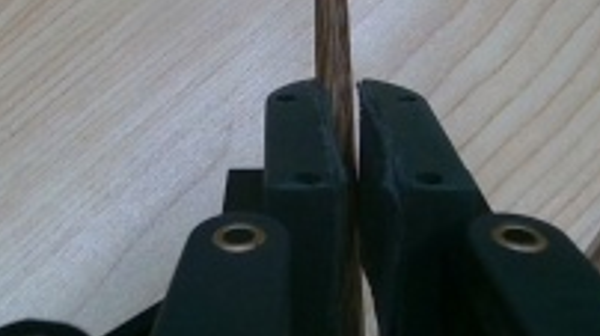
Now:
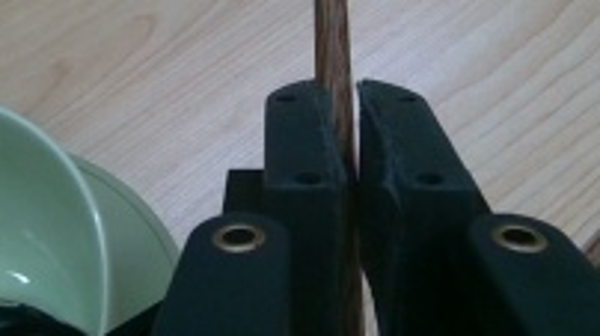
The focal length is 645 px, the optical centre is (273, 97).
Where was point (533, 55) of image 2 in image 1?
[437, 57]
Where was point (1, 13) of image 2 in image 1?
out of view
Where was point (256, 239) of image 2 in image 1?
on the gripper
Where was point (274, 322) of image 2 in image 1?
on the gripper
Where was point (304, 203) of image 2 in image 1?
on the gripper
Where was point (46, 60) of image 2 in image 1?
out of view
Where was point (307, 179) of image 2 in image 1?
on the gripper
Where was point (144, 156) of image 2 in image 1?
out of view
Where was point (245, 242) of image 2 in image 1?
on the gripper
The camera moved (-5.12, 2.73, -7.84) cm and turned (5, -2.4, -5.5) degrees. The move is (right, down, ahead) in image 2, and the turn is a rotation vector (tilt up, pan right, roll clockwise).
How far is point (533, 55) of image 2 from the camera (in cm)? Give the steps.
In image 1: (437, 57)
Lens distortion: small
Without the rotation = (437, 57) rotated by (-5, 2.4, 5.5) degrees = (466, 131)
Disparity in y = 131 − 55 = 76 px
Pixels from centre = 131 − 97 = 34 px
Depth = (focal length × move down − pixels from centre × move ahead) / disparity = (645 × 2.73 − 34 × (-7.84)) / 76 = (1760.85 − (-266.56)) / 76 = 2027.41 / 76 = 26.7 cm
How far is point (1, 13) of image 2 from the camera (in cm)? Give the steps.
In image 1: out of view, so can't triangulate
Estimated depth ≈ 27.5 cm
